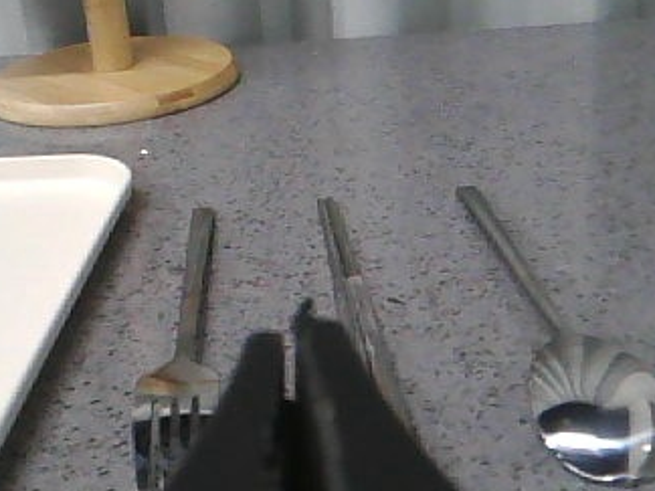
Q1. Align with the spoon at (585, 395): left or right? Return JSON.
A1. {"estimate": "right"}

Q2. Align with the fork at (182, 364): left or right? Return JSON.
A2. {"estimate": "left"}

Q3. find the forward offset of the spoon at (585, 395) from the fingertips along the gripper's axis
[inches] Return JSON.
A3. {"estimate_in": 6}

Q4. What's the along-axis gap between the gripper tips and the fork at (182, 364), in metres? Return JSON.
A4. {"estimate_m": 0.15}

